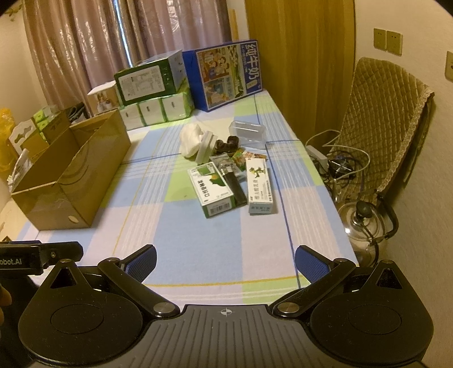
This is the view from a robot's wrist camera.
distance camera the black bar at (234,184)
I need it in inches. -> It's 15.2 in away.
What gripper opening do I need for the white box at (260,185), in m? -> Close to 0.043 m.
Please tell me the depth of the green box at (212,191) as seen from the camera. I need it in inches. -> 14.4 in, roughly.
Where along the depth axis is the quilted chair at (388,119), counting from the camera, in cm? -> The camera is 55.9 cm from the quilted chair at (388,119).
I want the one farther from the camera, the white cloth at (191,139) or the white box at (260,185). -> Farther: the white cloth
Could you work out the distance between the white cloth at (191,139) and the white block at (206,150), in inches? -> About 2.3 in, straight-line.
